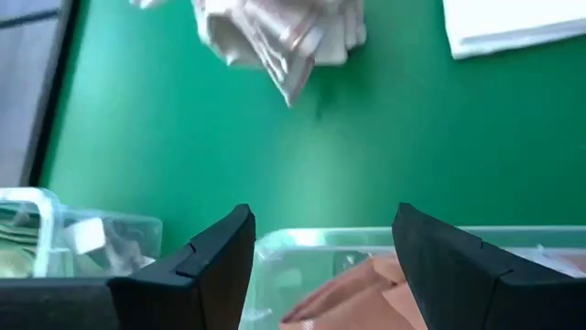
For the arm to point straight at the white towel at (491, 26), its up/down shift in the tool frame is 8.7cm up.
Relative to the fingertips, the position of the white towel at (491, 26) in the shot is higher.
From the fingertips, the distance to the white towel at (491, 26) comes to 28.4cm.
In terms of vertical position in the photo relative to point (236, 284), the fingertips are further up.
